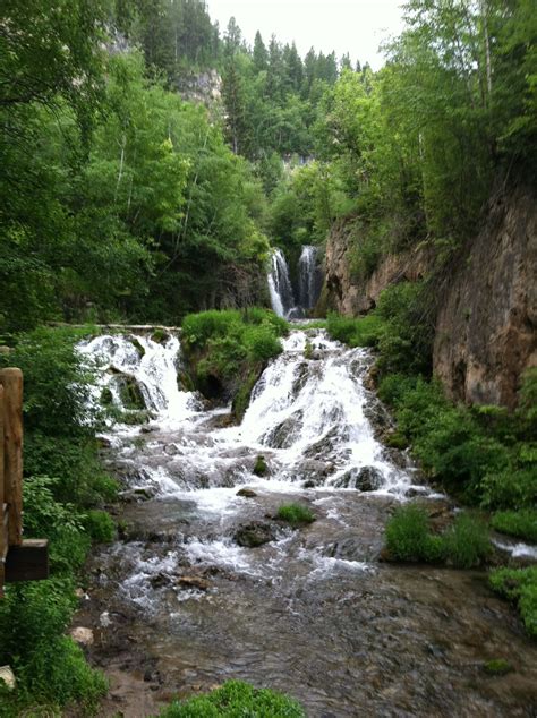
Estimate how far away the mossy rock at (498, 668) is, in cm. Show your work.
Edges: (482, 667), (512, 666)
Actual size ≈ 29.5 cm
Apparent size = √((512 - 482)² + (667 - 666)²) = 30 px
Focal length ≈ 470 px
Distance from the camera = focal length × actual size / apparent size = 470 × 29.5 / 30 = 462.2 cm
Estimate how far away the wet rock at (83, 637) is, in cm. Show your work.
Edges: (70, 635), (94, 635)
Actual size ≈ 24.2 cm
Apparent size = 94 - 70 = 24 px
Distance from the camera = focal length × actual size / apparent size = 470 × 24.2 / 24 = 473.9 cm
